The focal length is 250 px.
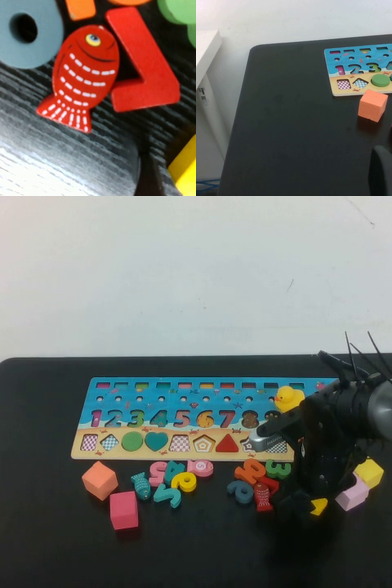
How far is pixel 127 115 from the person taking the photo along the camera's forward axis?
113 mm

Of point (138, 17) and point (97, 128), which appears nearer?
point (138, 17)

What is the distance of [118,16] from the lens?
9.0 centimetres

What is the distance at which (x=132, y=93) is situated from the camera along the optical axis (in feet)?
0.319

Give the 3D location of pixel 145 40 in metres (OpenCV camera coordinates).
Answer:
(0.017, -0.021, 0.092)

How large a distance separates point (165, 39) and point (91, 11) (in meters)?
0.034

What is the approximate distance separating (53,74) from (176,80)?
46mm

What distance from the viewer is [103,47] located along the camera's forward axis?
0.302ft

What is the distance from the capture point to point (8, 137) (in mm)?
113

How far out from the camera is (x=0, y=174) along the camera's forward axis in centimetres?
11.8

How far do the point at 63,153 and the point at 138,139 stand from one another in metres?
0.035

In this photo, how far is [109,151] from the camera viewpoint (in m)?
0.118

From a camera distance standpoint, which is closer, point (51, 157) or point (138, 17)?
point (138, 17)

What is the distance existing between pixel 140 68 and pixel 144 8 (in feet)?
0.080

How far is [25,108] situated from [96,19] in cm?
4.8

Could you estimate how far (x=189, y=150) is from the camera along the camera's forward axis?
0.364ft

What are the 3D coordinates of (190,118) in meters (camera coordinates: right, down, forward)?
(0.042, 0.009, 0.115)

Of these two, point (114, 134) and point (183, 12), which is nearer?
point (183, 12)

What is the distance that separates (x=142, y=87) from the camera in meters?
0.097

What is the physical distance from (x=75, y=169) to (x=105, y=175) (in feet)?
0.049

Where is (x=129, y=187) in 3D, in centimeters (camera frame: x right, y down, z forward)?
(1.6, 4.4, 12.4)
